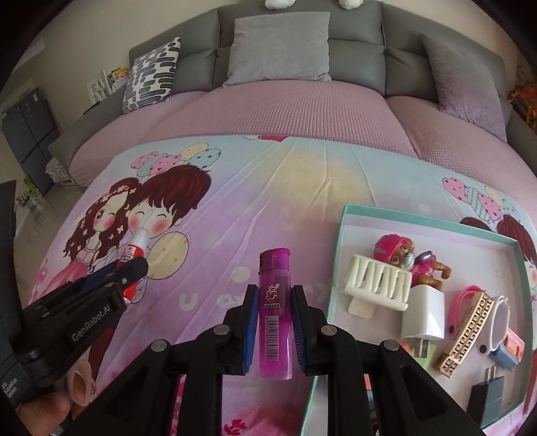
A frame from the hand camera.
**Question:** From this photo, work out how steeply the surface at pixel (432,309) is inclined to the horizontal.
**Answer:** approximately 17°

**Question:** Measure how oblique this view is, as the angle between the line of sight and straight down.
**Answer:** approximately 39°

